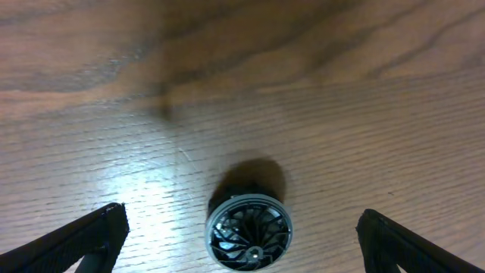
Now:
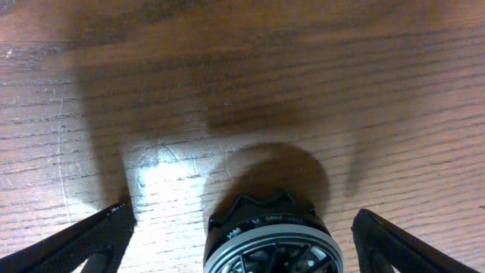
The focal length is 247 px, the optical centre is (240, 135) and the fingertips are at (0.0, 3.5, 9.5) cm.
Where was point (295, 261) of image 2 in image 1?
[258, 217]
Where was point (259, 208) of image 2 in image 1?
[240, 189]
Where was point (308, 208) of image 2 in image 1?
[270, 192]
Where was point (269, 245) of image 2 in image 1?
[244, 205]
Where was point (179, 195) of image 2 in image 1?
[189, 185]
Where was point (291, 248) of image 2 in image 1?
[256, 209]
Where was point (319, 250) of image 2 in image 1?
[274, 210]
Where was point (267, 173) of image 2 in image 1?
[244, 169]
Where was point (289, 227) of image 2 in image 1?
[255, 197]
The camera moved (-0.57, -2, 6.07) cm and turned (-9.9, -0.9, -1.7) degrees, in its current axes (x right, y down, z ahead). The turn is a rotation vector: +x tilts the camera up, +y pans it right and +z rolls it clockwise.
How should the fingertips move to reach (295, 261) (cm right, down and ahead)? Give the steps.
In image 1: (258, 217)
Lens distortion: small
Corrected for the turn = (258, 217) rotated by (9.9, 0.9, 1.7) degrees = (259, 172)
Shift in y = 172 − 261 = -89 px
Pixels from centre = 172 − 135 = 37 px
Depth = (focal length × move down − pixels from centre × move ahead) / shift = (247 × (-2) − 37 × 6.07) / (-89) = (-494 − 224.59) / (-89) = -718.59 / (-89) = 8.1 cm
Right of the camera = (x − centre x) × depth / focal length = (295 − 240) × 8.1 / 247 = 1.8 cm
Down from the camera = (y − centre y) × depth / focal length = (261 − 135) × 8.1 / 247 = 4.1 cm
Offset = (right, down, depth) − fingertips = (1.8, 4.1, 8.1) − (0.0, 3.5, 9.5) = (1.8, 0.6, -1.4) cm
Would the fingertips close on that exact spot? yes
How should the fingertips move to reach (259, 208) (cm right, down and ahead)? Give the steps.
In image 1: (240, 189)
Lens distortion: small
Corrected for the turn = (240, 189) rotated by (9.9, 0.9, 1.7) degrees = (243, 146)
Shift in y = 146 − 208 = -62 px
Pixels from centre = 146 − 135 = 11 px
Depth = (focal length × move down − pixels from centre × move ahead) / shift = (247 × (-2) − 11 × 6.07) / (-62) = (-494 − 66.77) / (-62) = -560.77 / (-62) = 9.0 cm
Right of the camera = (x − centre x) × depth / focal length = (259 − 240) × 9.0 / 247 = 0.7 cm
Down from the camera = (y − centre y) × depth / focal length = (208 − 135) × 9.0 / 247 = 2.7 cm
Offset = (right, down, depth) − fingertips = (0.7, 2.7, 9.0) − (0.0, 3.5, 9.5) = (0.7, -0.8, -0.5) cm
Would the fingertips close on that exact spot? yes
